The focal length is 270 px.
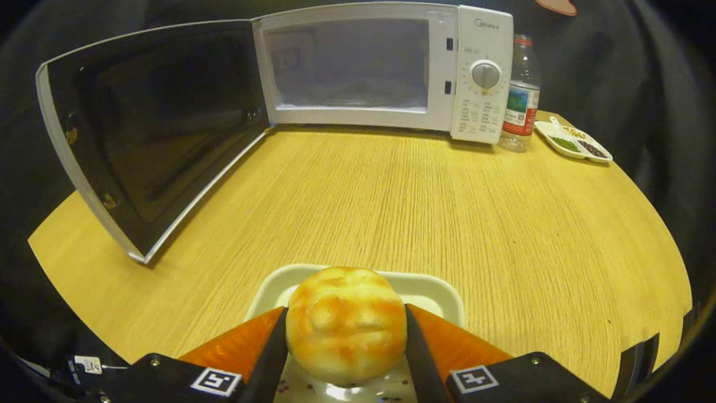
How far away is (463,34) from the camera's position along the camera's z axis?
0.256 metres

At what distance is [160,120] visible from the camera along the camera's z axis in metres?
0.212

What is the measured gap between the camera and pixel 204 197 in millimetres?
322

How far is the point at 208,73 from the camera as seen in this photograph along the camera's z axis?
0.860ft

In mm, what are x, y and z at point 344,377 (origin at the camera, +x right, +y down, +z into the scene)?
(-5, 94, 99)

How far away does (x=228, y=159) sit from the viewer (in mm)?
344

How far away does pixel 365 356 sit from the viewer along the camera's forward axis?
102mm

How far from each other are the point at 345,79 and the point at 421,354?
393mm

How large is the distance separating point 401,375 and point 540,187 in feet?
1.025

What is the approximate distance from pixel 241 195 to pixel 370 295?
256mm

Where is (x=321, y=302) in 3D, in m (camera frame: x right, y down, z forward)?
(-0.017, 0.055, 0.118)

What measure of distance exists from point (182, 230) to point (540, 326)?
1.258 ft

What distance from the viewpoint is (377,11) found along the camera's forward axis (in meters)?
0.260

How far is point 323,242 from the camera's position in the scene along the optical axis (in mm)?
249

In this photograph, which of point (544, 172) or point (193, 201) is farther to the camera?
point (544, 172)

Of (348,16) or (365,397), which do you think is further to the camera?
(348,16)

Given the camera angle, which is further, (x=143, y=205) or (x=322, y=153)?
(x=322, y=153)
